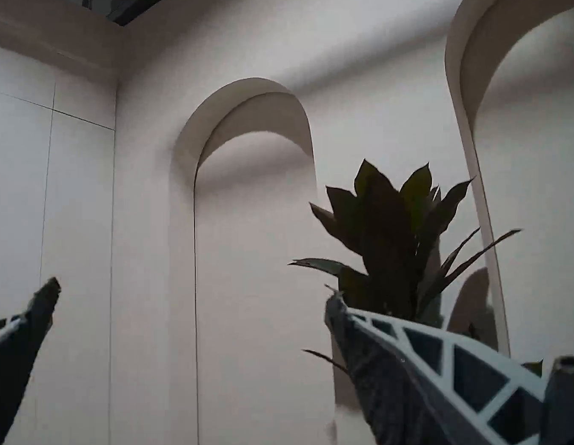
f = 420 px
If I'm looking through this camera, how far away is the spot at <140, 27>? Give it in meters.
I'd estimate 2.337 meters.
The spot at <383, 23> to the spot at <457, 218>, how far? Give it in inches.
Straight line: 28.8 inches.
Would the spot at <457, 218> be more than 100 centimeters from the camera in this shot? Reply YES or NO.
YES.
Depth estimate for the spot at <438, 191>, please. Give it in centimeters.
It's roughly 128.3 centimeters from the lens.
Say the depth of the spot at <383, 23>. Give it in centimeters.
I'd say 146.4 centimeters.
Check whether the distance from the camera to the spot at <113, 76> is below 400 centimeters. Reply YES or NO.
YES.
